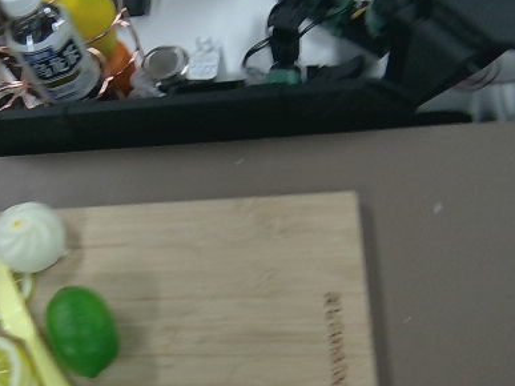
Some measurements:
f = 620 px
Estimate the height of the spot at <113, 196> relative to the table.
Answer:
Measured up from the table, the spot at <113, 196> is at 0 centimeters.
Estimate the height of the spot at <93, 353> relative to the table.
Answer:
Measured up from the table, the spot at <93, 353> is at 5 centimeters.
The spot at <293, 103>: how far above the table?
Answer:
The spot at <293, 103> is 3 centimeters above the table.
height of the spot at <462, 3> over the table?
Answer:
The spot at <462, 3> is 3 centimeters above the table.
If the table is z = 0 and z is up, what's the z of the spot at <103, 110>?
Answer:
Relative to the table, the height of the spot at <103, 110> is 4 centimeters.
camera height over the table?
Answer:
The lens's height over the table is 46 centimeters.
